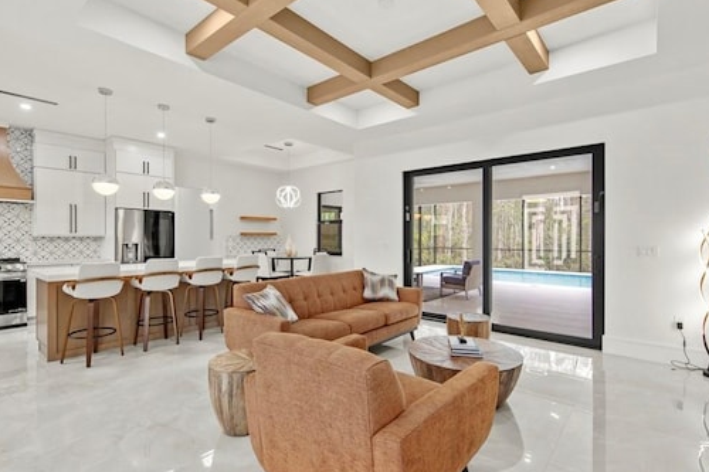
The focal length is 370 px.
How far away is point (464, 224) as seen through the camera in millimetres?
5612

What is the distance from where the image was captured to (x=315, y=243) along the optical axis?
828cm

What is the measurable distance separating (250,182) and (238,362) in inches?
248

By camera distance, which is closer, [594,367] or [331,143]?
[594,367]

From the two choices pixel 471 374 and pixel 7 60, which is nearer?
pixel 471 374

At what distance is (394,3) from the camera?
9.55ft

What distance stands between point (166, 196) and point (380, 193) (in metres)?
3.26

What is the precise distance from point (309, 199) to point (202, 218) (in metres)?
2.41

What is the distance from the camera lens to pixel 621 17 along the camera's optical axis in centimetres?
309

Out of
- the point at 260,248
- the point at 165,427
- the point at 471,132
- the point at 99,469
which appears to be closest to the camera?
the point at 99,469

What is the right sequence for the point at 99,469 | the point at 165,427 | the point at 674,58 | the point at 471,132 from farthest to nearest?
1. the point at 471,132
2. the point at 674,58
3. the point at 165,427
4. the point at 99,469

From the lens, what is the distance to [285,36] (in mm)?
3044

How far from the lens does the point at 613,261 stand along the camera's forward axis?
4186mm

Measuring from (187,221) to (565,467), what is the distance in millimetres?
6403

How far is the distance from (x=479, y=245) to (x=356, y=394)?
4.48 m

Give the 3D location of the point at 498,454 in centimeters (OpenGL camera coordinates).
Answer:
(86, -131, -217)

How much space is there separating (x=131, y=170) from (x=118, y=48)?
3.40 meters

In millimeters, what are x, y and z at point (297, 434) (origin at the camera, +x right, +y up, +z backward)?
(-233, -808, -1479)

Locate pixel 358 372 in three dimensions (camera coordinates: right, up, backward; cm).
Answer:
(1, -47, -125)

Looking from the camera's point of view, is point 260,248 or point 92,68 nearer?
point 92,68

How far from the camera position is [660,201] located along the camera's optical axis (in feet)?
12.8

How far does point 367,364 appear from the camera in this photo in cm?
126

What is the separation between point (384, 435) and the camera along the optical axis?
48.4 inches
